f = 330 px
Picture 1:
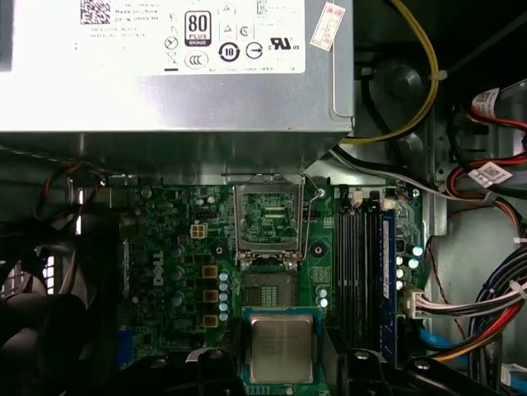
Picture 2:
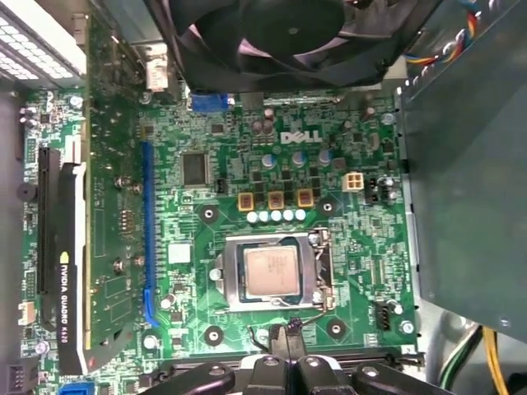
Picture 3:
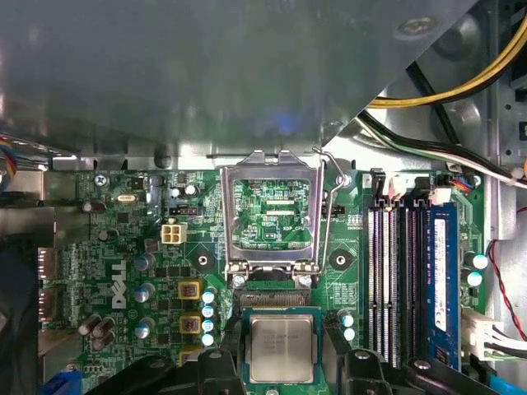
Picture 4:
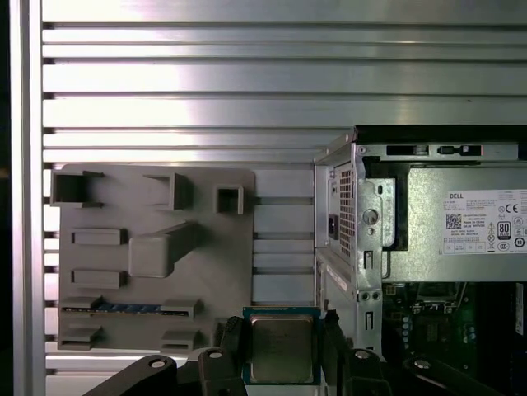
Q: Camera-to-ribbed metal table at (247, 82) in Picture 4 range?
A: 37.0 centimeters
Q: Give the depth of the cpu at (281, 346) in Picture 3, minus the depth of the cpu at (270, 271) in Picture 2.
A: -4.5 centimeters
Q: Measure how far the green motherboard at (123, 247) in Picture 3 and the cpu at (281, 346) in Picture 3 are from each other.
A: 9.8 centimeters
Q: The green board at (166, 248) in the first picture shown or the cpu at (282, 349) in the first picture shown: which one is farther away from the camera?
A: The green board
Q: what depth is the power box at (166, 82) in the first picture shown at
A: 10.7 centimeters
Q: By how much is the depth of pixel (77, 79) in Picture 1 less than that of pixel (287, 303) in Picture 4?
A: 26.7 centimeters
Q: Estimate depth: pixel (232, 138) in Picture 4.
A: 37.2 centimeters
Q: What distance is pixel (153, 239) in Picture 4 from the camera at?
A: 22.8 centimeters
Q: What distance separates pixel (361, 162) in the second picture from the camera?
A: 21.0 centimeters
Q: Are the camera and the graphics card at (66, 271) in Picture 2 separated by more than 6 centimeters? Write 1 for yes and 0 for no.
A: 1
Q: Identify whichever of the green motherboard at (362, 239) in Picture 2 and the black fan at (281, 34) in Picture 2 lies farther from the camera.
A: The green motherboard
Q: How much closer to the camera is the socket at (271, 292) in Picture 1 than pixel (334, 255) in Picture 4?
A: 7.2 centimeters
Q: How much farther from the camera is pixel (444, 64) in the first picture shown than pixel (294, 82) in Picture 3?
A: 17.1 centimeters
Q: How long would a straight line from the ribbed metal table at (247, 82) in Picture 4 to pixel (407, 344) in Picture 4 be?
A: 33.8 centimeters
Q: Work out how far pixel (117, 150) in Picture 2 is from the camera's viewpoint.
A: 16.3 centimeters
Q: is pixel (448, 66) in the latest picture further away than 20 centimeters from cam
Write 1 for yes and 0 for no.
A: 1
